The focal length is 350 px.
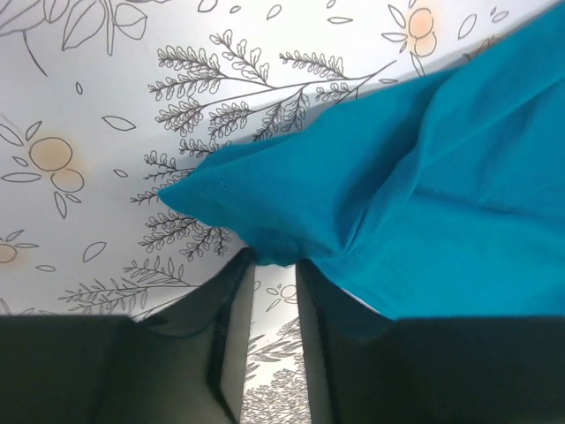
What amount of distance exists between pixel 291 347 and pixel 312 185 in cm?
9.6

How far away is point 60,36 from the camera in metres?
0.100

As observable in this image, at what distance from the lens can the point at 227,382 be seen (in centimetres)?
8.4

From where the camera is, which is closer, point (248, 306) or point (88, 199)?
point (88, 199)

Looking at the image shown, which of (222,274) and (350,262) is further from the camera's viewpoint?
(350,262)

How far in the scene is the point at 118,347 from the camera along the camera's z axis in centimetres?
3.5

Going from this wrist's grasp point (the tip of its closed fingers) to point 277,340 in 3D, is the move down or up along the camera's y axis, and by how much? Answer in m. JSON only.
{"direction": "down", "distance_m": 0.048}

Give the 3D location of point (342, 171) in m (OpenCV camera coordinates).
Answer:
(0.028, -0.018, 0.145)

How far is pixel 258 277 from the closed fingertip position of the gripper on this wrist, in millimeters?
17

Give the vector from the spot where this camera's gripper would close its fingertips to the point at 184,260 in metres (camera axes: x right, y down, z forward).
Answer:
(-0.037, 0.001, -0.005)

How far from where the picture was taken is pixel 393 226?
0.529ft

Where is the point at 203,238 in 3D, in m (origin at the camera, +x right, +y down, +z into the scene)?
(-0.030, 0.009, 0.143)

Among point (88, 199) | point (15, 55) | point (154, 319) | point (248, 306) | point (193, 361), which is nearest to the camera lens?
point (193, 361)

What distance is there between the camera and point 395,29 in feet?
0.414

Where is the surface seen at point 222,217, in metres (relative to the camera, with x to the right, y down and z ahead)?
(-0.021, 0.001, 0.138)

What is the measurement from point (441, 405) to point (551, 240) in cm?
21.8

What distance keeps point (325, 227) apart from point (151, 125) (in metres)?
0.080

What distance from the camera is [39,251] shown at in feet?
0.413

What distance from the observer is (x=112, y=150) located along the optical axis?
11.8 cm

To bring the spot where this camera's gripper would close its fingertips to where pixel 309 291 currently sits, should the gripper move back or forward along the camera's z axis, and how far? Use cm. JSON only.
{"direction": "back", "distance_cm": 5.3}

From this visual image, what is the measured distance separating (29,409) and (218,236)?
0.116m

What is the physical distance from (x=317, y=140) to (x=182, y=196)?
5.6 centimetres

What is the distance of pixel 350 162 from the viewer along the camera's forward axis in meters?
0.144

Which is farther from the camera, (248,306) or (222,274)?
(248,306)

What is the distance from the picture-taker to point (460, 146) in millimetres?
155

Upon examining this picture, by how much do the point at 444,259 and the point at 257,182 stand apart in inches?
4.51

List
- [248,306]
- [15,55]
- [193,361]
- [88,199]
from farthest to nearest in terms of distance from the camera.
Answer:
[248,306] > [88,199] > [15,55] > [193,361]
